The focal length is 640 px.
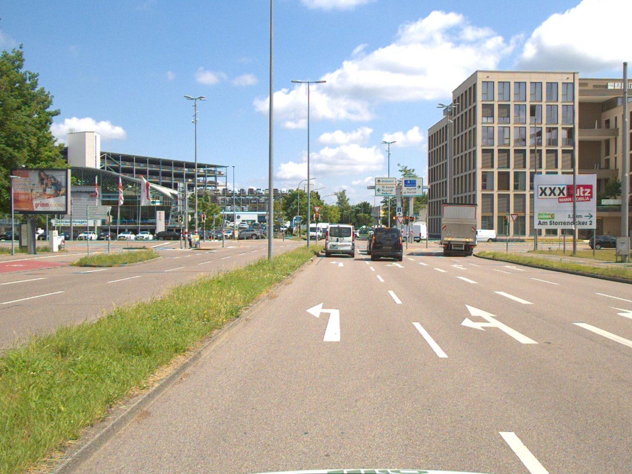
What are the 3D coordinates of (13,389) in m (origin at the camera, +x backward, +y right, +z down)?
(-5.32, -2.46, 1.19)

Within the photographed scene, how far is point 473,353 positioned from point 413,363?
42.5 inches

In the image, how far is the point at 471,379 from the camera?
676 centimetres

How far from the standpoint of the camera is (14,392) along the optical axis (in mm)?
5341

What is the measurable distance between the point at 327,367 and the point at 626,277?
58.1ft

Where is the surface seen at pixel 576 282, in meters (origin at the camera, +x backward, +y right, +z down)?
(-20.52, 8.52, 1.40)

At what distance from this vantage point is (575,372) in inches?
277

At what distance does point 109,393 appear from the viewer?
5228mm

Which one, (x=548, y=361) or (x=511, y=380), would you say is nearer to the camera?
(x=511, y=380)

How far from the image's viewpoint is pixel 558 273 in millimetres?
24878

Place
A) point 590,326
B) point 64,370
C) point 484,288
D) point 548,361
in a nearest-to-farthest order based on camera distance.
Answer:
point 64,370
point 548,361
point 590,326
point 484,288

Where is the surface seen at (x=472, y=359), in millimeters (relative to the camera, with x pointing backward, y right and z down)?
(-7828, 1939, 1447)

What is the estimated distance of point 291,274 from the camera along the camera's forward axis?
2065cm

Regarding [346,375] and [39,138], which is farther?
[39,138]

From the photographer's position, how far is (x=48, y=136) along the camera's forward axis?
51963mm

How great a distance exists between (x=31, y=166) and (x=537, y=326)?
4603cm

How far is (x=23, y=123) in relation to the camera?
42976 millimetres

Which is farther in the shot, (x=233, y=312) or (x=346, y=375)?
(x=233, y=312)

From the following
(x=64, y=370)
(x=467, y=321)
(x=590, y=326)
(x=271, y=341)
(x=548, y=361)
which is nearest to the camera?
(x=64, y=370)

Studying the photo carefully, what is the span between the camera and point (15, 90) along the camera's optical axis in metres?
49.1

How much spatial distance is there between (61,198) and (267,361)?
3800 cm

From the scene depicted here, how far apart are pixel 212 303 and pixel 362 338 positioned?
360 cm

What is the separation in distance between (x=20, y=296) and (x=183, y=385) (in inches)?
467
